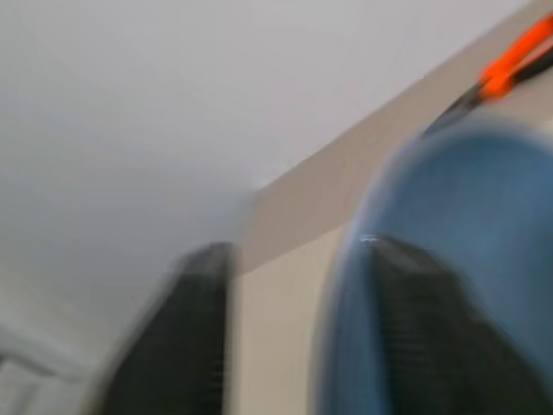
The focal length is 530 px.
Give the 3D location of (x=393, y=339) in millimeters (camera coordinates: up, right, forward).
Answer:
(-19, 16, 74)

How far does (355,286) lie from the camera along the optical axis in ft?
0.323

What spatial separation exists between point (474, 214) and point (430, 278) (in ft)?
0.274

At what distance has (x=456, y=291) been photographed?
7.8 cm

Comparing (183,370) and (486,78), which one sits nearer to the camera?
(183,370)

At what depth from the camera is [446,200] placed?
5.74 inches

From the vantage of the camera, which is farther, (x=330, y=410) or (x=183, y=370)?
(x=330, y=410)

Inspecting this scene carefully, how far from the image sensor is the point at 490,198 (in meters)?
0.161

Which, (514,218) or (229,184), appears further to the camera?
(229,184)

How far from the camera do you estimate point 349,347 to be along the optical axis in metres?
0.094

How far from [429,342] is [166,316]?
0.036m

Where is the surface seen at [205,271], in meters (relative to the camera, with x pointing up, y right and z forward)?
(-0.010, -0.011, 0.082)

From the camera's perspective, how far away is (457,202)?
0.150 m

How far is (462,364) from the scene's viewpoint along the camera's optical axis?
0.066 meters

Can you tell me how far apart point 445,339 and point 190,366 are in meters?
0.033

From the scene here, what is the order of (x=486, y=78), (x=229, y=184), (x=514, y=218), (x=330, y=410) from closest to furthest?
(x=330, y=410) → (x=514, y=218) → (x=486, y=78) → (x=229, y=184)

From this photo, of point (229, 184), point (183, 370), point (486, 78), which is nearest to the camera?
point (183, 370)

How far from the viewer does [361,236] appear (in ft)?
0.362

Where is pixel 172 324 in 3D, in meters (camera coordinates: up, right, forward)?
(-0.016, -0.014, 0.071)

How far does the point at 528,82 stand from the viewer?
0.446 metres

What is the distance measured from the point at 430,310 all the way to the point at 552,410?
0.019m

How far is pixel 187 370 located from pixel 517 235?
130 mm
